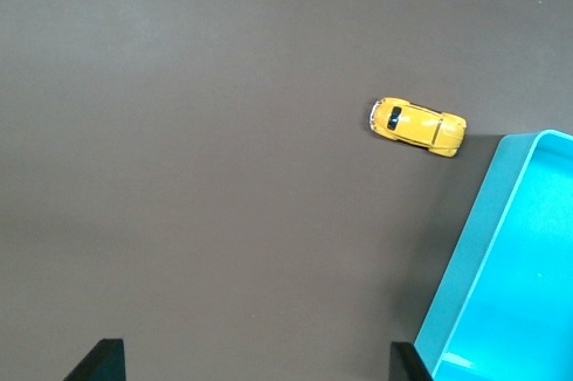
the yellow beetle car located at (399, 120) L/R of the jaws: Right
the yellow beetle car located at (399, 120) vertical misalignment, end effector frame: 9.4 centimeters up
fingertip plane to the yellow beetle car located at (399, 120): 35.4 centimeters
